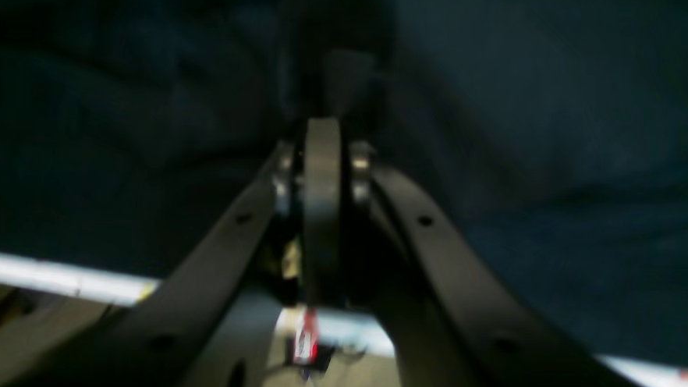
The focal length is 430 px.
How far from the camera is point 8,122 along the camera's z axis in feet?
0.73

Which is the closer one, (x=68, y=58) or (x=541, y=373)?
(x=541, y=373)

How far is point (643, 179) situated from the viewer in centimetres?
18.3

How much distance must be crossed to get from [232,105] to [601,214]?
0.17 meters

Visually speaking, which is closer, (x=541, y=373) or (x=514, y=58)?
(x=541, y=373)

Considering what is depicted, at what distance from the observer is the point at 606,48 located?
7.00 inches

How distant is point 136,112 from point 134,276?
0.09m

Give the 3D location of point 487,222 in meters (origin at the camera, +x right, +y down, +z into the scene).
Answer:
(0.064, 0.013, 0.194)

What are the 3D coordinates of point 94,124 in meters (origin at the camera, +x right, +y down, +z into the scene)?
(-0.129, -0.036, 0.216)

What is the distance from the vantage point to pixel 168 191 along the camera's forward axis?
215 mm

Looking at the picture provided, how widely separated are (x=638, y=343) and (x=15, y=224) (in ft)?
1.04

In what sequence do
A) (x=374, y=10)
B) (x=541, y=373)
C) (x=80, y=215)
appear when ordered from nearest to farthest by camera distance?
(x=541, y=373) → (x=374, y=10) → (x=80, y=215)

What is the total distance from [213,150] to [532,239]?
0.15m

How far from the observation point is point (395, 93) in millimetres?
181

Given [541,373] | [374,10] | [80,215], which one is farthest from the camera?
[80,215]

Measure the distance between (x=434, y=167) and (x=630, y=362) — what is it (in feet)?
0.40

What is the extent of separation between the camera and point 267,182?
0.322ft

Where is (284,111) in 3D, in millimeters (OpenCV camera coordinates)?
(-28, -38, 201)

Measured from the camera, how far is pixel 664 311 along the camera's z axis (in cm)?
18.9

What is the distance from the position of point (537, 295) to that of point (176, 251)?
0.577 ft

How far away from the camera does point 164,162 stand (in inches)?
8.40

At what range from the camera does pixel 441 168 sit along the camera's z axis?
19.2cm

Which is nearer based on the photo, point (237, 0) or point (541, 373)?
point (541, 373)
